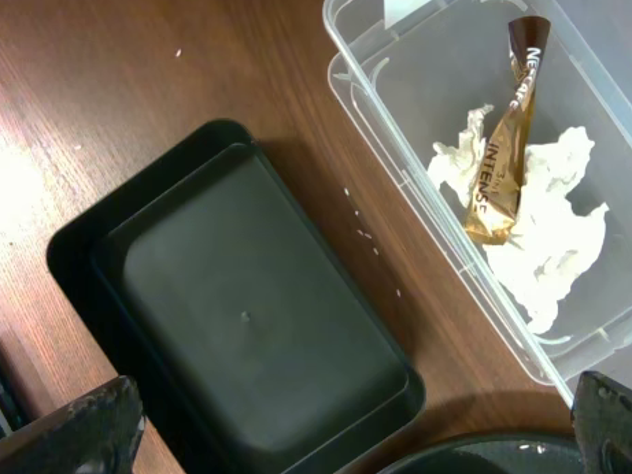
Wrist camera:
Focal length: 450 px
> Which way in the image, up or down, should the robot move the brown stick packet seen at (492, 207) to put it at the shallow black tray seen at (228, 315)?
down
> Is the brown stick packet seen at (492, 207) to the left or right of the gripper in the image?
right
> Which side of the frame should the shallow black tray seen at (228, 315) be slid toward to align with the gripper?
right
